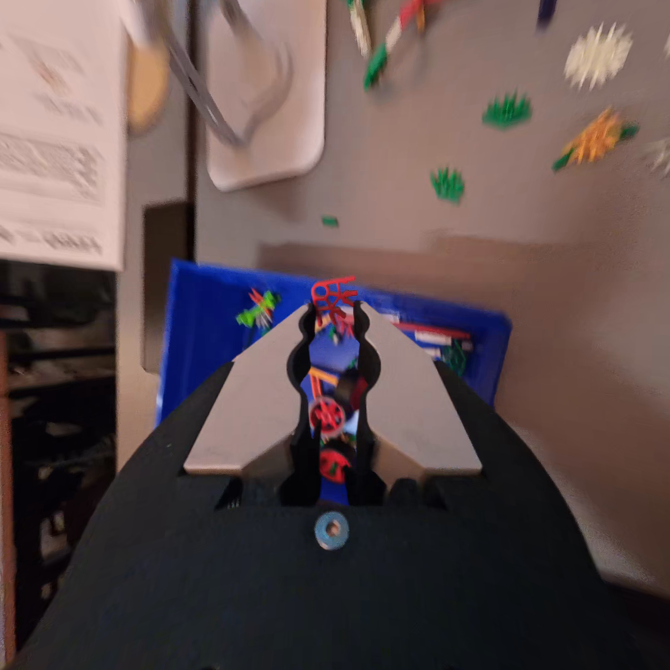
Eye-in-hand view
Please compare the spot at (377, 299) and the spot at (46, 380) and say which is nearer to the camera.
The spot at (377, 299).
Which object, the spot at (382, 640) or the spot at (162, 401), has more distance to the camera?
The spot at (162, 401).
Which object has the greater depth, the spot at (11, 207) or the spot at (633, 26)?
The spot at (633, 26).
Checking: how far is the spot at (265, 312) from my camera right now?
34.0 cm.
